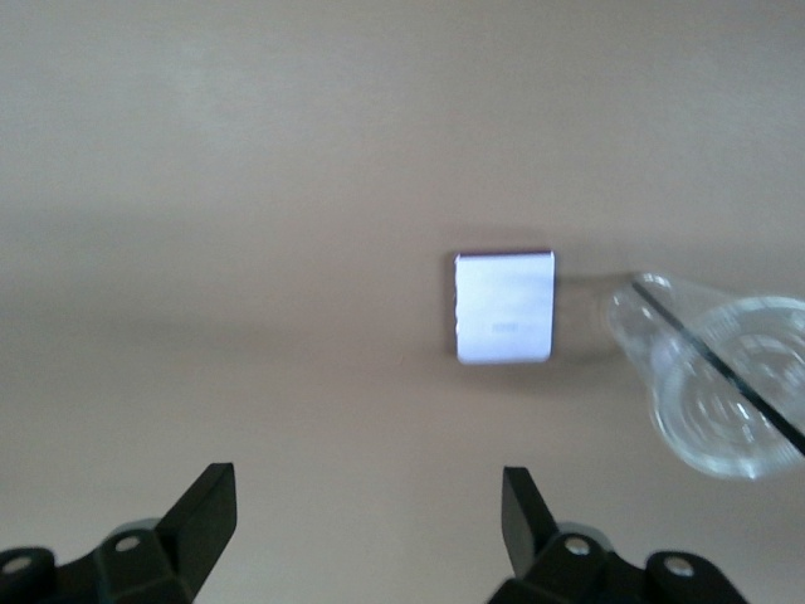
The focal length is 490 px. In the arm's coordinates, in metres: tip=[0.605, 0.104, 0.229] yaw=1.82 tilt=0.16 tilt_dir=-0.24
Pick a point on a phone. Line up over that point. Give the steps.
Phone: at (505, 288)
Where the gripper would land: (410, 304)
Offset right in the image ≈ 0.073 m
Offset up in the image ≈ 0.015 m
Image right, in the arm's axes = (cos(yaw), sin(yaw)) = (cos(1.82), sin(1.82)) = (-0.247, 0.969)
Image up, in the arm's axes = (-sin(yaw), cos(yaw)) = (-0.969, -0.247)
Move = offset right * image right + offset up * image up = 0.073 * (-0.247, 0.969) + 0.015 * (-0.969, -0.247) = (-0.033, 0.067) m
Target = tip + move = (0.605, 0.104) + (-0.033, 0.067) = (0.572, 0.171) m
Distance to move = sqrt((-0.033)^2 + 0.067^2) = 0.075 m
Already lined up (within 0.02 m)? 0.075 >= 0.02, so no
